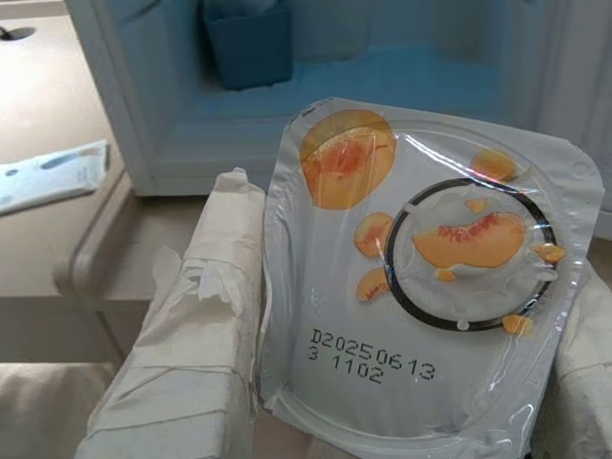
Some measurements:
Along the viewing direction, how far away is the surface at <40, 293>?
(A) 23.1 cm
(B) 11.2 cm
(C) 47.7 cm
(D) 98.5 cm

C

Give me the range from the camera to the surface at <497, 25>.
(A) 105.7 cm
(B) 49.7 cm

B

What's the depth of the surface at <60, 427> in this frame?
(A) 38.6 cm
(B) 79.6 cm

B

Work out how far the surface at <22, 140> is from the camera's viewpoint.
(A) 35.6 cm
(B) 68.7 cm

B

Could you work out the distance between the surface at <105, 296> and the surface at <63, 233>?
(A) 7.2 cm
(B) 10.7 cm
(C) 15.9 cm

B

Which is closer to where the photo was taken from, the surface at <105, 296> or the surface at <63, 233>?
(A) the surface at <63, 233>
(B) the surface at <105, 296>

B

